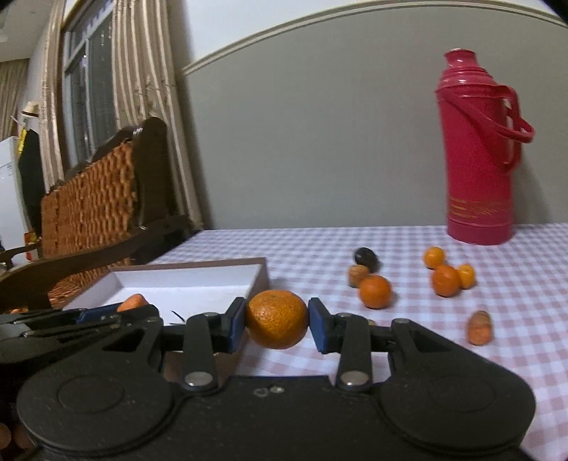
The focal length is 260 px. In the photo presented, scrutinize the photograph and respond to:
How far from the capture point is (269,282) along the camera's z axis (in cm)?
39.0

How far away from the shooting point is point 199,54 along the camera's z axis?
2.229ft

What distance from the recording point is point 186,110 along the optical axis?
74.7 centimetres

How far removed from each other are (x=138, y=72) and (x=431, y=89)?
882 millimetres

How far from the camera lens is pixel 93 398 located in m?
0.040

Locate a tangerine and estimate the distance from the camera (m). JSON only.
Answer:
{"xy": [278, 318], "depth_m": 0.121}

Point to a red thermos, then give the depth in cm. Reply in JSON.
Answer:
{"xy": [478, 153], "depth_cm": 32.8}

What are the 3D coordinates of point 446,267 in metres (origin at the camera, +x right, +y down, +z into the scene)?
(0.201, 0.033, 0.270)

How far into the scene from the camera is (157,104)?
0.714 meters

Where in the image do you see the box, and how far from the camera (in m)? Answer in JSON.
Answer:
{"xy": [185, 284], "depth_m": 0.417}

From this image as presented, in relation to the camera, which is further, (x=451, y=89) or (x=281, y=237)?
(x=281, y=237)

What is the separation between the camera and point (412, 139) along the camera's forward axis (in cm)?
49.3

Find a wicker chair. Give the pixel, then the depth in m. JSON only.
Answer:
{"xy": [92, 216], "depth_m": 0.827}

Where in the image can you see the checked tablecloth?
[515,284]

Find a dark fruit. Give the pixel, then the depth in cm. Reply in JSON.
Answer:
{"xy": [366, 256], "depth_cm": 37.0}

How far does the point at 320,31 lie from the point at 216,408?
710 millimetres

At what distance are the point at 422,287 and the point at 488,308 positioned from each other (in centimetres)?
9.8

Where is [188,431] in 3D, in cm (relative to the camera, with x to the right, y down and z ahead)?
(-1.7, 3.7, 3.9)

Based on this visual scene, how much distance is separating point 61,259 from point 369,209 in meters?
0.698

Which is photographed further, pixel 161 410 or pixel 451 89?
pixel 451 89

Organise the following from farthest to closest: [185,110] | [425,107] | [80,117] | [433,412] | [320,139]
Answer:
[80,117] → [185,110] → [320,139] → [425,107] → [433,412]

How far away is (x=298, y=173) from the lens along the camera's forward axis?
64.9 centimetres

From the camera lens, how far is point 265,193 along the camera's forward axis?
712 millimetres
